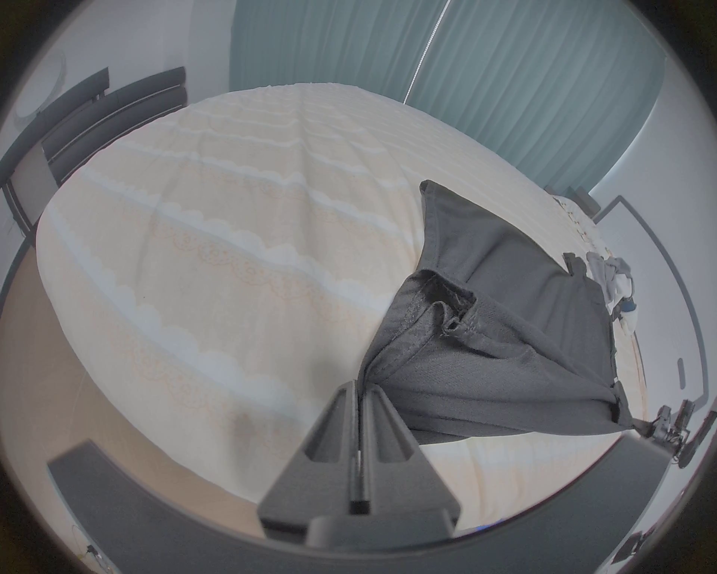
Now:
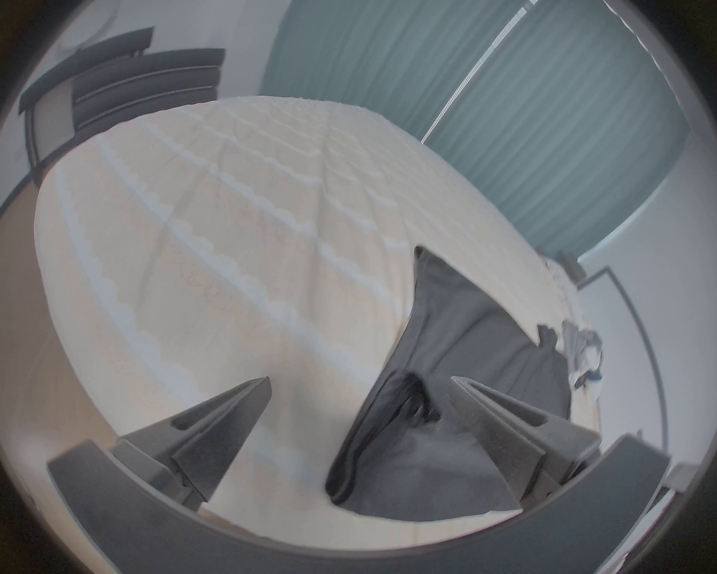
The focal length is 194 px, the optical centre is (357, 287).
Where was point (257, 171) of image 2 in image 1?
[237, 148]
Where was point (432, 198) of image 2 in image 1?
[423, 144]
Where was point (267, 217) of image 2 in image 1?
[254, 180]
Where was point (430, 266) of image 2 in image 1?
[438, 197]
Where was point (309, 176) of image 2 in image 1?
[289, 141]
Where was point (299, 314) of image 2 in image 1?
[300, 254]
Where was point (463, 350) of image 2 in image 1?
[491, 275]
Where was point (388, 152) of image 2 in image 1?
[368, 113]
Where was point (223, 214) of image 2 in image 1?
[209, 187]
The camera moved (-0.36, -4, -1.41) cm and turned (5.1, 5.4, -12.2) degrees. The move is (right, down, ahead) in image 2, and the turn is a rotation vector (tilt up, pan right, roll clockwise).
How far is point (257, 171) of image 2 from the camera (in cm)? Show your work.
Match in image 1: (237, 148)
Lens distortion: too large to triangulate
Estimated depth: about 19.7 cm
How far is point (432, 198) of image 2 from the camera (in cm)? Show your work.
Match in image 1: (423, 144)
Lens distortion: too large to triangulate
Estimated depth: about 41.6 cm
